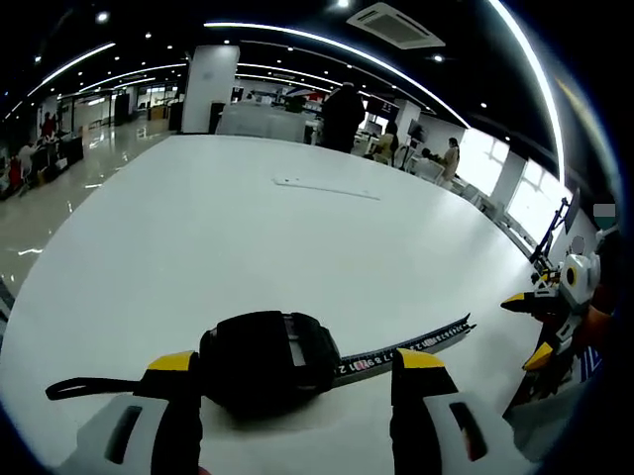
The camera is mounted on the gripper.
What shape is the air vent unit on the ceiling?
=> Roughly square, with four sides
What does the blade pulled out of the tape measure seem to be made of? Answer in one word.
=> Metal
What is the distance between the camera and the spot at (266, 359)? Say it as you would aloud.
=> nine centimetres
Camera distance of pixel (181, 228)? Say it as you would aloud.
=> twenty-six centimetres
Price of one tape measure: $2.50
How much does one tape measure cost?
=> $2.50
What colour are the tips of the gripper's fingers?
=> The tips of the gripper's fingers are yellow.
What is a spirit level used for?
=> A spirit level is used to check whether a surface is perfectly horizontal or vertical.
